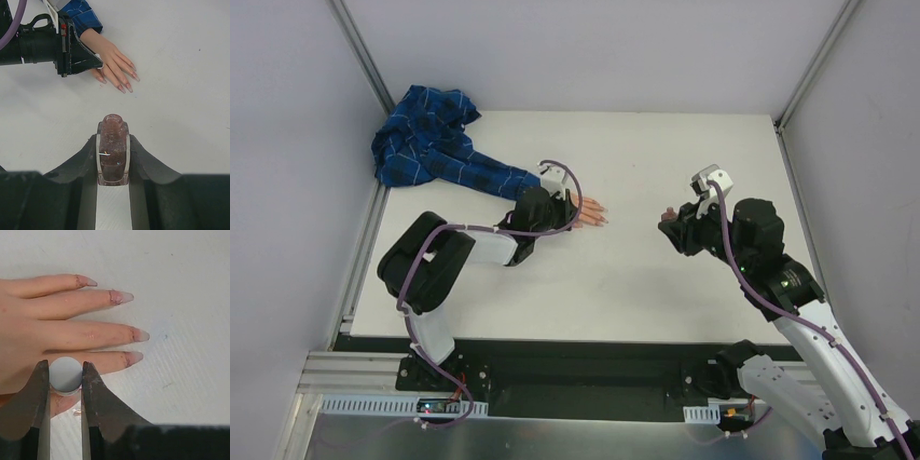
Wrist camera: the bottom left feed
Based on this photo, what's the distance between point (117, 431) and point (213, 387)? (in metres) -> ~0.186m.
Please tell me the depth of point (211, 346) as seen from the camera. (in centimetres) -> ~25.2cm.
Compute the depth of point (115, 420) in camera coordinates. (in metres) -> ~0.081m.
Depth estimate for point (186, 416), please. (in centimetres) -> ~22.9cm.
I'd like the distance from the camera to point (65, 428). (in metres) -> ~0.191m.
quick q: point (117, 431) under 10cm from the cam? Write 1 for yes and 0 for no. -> 1
